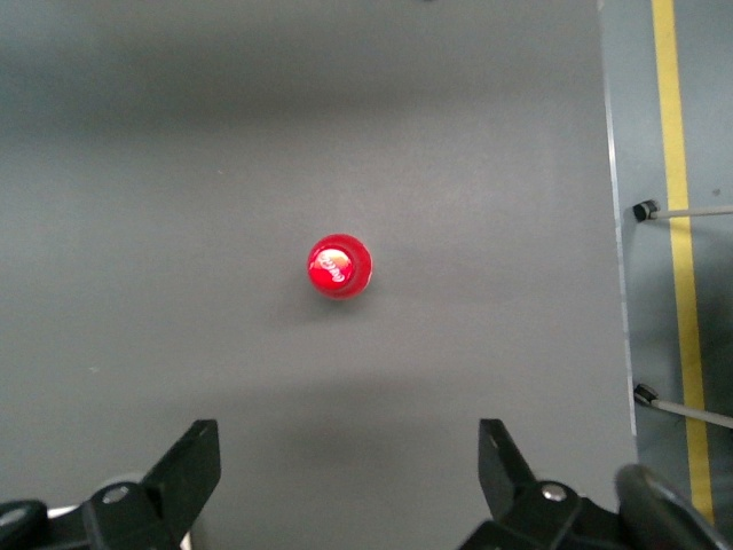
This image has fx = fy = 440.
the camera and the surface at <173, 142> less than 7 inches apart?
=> no
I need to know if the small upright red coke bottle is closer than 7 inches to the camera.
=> no
